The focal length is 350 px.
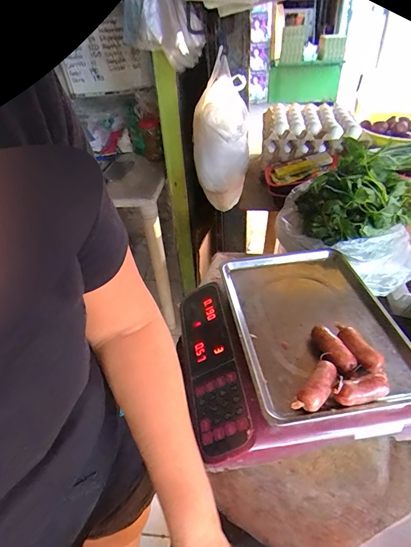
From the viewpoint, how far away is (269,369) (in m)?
0.48

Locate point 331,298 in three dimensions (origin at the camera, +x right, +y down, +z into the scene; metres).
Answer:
(0.214, 0.042, 0.587)

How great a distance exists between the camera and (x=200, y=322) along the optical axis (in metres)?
0.62

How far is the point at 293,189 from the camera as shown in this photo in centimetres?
84.1

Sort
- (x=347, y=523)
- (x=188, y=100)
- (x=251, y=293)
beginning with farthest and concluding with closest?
(x=188, y=100), (x=251, y=293), (x=347, y=523)

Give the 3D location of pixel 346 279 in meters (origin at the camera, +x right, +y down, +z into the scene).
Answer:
(0.249, 0.010, 0.614)

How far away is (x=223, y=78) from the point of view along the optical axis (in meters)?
1.05

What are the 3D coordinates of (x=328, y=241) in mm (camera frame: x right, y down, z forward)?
(252, -66, 708)

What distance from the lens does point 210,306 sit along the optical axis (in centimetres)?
62.3

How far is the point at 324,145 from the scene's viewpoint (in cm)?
94.8

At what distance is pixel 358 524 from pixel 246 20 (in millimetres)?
1227

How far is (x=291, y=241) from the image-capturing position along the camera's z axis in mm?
758

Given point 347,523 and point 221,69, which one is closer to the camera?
point 347,523

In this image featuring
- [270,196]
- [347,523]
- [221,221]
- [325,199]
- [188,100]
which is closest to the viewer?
[347,523]

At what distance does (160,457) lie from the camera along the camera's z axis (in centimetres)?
32.7

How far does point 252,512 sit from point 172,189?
1.15 metres

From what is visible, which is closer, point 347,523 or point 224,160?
point 347,523

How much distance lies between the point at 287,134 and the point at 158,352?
0.79m

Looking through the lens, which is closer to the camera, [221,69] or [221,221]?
[221,69]

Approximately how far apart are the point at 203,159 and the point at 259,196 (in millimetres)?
220

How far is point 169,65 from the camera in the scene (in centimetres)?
110.3

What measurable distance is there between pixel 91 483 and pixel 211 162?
890mm
